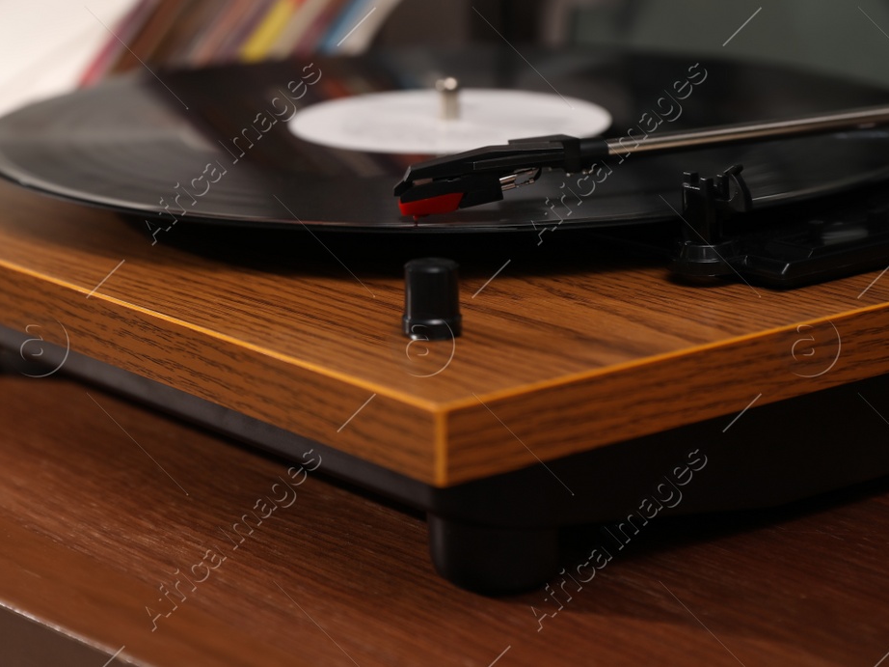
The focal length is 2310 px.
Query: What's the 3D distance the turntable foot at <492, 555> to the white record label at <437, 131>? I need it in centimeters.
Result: 16.5 centimeters
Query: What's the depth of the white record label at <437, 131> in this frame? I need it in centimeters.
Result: 71.3 centimeters
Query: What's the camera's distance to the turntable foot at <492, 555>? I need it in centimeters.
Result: 58.8 centimeters
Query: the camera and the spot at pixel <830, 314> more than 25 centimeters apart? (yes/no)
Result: Yes
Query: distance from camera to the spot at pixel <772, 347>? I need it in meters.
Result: 0.584 meters
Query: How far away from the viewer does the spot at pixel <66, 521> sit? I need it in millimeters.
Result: 639 millimeters
